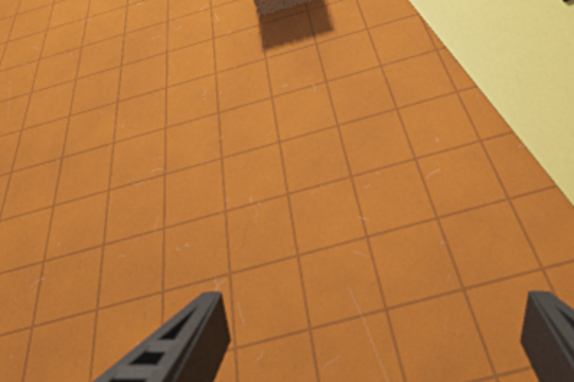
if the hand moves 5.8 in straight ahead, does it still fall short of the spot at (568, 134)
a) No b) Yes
a
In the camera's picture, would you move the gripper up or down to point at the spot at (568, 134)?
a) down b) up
b
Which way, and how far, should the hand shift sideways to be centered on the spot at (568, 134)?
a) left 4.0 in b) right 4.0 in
b
